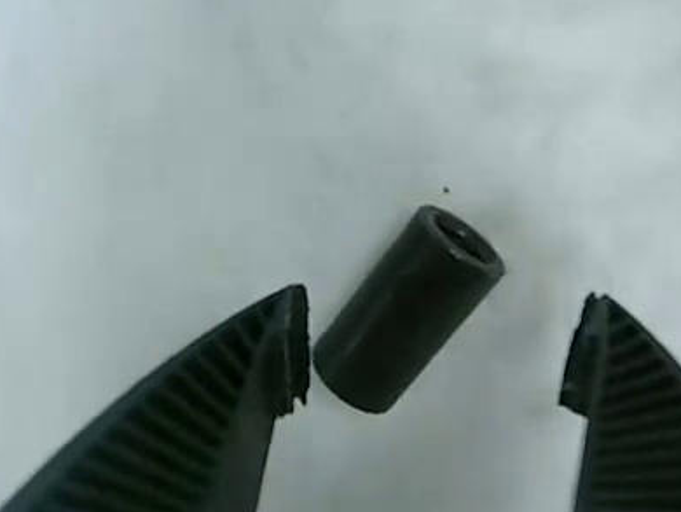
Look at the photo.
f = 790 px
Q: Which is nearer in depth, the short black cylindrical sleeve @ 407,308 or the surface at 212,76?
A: short black cylindrical sleeve @ 407,308
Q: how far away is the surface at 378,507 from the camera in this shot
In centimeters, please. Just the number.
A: 16.2
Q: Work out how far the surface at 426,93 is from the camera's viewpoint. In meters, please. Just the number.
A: 0.148
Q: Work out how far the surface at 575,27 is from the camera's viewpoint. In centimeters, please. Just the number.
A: 13.8
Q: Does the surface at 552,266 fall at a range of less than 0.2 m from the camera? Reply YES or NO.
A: YES
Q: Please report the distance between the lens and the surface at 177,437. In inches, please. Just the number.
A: 3.9
